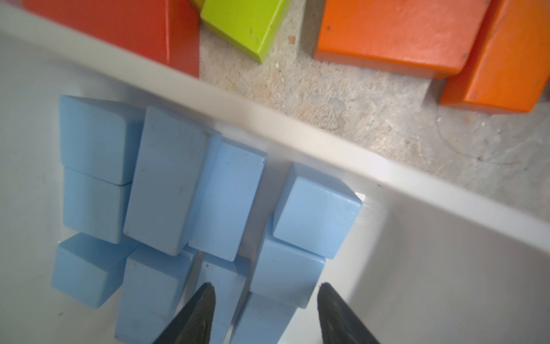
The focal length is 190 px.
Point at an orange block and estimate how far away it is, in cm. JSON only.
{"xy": [413, 37], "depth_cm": 7.8}
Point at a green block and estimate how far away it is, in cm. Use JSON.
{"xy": [247, 22], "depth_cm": 8.1}
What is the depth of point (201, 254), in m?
0.117
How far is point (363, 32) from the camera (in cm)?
7.9
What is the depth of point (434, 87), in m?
0.091
